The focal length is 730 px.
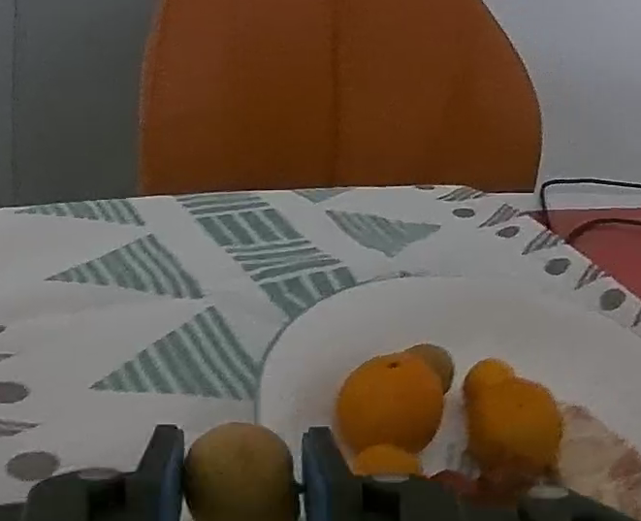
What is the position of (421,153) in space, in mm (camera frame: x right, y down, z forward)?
(113, -119, 796)

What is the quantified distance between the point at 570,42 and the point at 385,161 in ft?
1.570

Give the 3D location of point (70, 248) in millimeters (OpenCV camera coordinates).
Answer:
(-134, -7, 372)

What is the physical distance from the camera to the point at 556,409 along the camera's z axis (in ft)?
0.882

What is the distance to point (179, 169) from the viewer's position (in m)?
0.616

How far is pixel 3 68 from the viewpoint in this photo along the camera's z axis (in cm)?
141.7

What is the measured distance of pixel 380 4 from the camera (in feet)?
2.501

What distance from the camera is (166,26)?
606mm

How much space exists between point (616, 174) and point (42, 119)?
1.191 metres

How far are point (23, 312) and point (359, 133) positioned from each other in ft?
1.720

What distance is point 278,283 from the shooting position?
373 millimetres

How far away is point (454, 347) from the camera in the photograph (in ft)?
1.045

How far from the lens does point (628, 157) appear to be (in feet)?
3.239

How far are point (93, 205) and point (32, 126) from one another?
4.021ft

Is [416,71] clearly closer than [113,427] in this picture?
No

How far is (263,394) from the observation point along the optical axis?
242 mm

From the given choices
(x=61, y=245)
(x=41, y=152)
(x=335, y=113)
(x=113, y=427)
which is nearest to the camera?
(x=113, y=427)

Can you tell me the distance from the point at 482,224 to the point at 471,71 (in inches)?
13.95

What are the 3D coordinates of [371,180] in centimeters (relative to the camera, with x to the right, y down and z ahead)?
(5.7, -8.7, 78.9)

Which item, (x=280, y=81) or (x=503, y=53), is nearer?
(x=280, y=81)

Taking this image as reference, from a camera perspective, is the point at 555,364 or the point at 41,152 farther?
the point at 41,152

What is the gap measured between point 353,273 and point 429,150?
0.438 meters

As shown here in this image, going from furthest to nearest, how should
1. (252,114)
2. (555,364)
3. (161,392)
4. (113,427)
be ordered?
(252,114)
(555,364)
(161,392)
(113,427)
